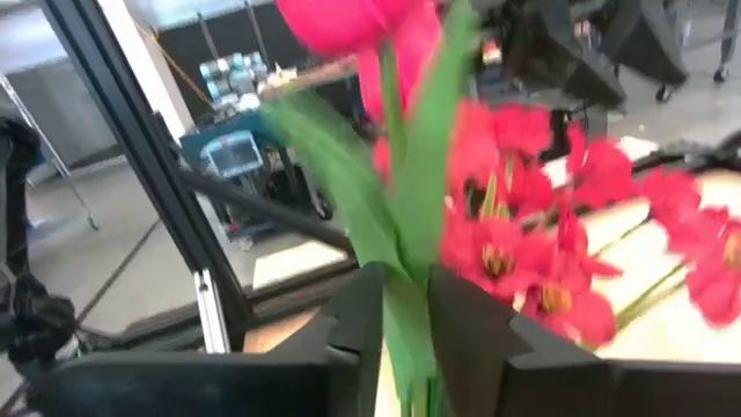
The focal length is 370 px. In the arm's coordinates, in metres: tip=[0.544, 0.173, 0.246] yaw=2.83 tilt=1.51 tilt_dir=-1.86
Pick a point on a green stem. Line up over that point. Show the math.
Green stem: pixel (404, 278)
Going straight down, the gripper lands at: (406, 273)
Gap right in the image ≈ -0.001 m
Gap up in the image ≈ 0.001 m
Image right, in the arm's axes = (cos(yaw), sin(yaw)) = (cos(2.83), sin(2.83)) = (-0.952, 0.307)
Image up, in the arm's axes = (-sin(yaw), cos(yaw)) = (-0.307, -0.952)
Move = gap right × image right + gap up × image up = -0.001 × (-0.952, 0.307) + 0.001 × (-0.307, -0.952) = (0.001, -0.001) m
Target = tip + move = (0.544, 0.173) + (0.001, -0.001) = (0.545, 0.172) m
Length of the move = √(0.001² + (-0.001)²) = 0.001 m
Lined up already (within 0.02 m)? 0.001 < 0.02, so yes
